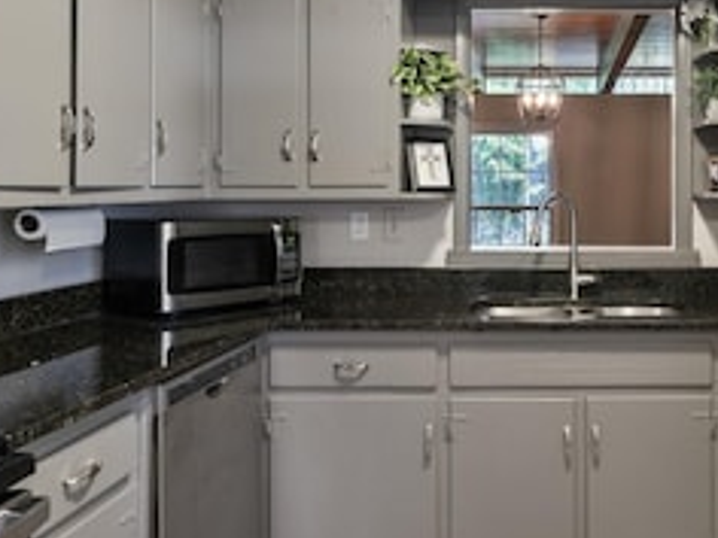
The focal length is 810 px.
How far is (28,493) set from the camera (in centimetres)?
162

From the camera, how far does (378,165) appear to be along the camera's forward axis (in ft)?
9.96

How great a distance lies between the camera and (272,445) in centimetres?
287

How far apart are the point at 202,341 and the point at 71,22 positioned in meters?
0.92

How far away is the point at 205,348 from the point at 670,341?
4.63ft

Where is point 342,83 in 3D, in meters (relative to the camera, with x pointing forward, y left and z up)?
(3.04, 0.04, 0.70)

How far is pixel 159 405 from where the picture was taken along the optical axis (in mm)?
2185

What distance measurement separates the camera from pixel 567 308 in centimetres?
302

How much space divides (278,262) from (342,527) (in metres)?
0.93

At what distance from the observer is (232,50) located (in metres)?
3.11

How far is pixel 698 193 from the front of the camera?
9.80 ft

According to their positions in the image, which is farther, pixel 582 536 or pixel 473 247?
pixel 473 247

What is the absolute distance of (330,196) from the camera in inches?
121

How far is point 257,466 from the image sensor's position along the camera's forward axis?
2.82 meters

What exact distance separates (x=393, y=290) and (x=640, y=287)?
97 cm

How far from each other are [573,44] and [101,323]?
6.45ft

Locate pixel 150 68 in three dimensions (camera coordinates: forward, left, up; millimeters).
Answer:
(2684, 618, 641)

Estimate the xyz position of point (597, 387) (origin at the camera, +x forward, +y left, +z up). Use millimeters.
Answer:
(2608, -792, -385)

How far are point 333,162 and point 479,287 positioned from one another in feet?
2.46
